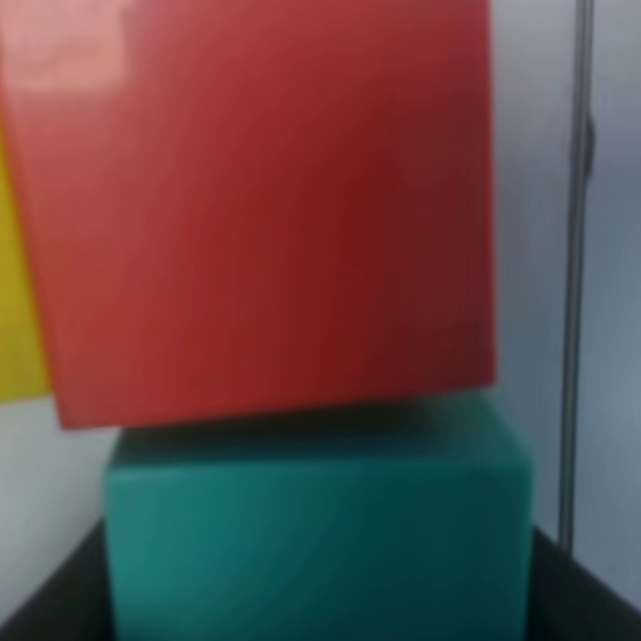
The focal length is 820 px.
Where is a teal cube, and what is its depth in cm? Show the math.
Pixel: (315, 524)
Edges: (105, 517), (531, 517)
Size in the image = 531 - 105 = 426 px
Real size ≈ 4.5 cm
Depth = focal length * real size / size in the image = 820 * 4.5 / 426 = 8.7 cm
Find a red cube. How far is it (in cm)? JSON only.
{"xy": [255, 197], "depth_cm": 7.7}
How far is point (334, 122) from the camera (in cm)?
7.5
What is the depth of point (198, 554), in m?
0.088
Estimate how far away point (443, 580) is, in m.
0.089
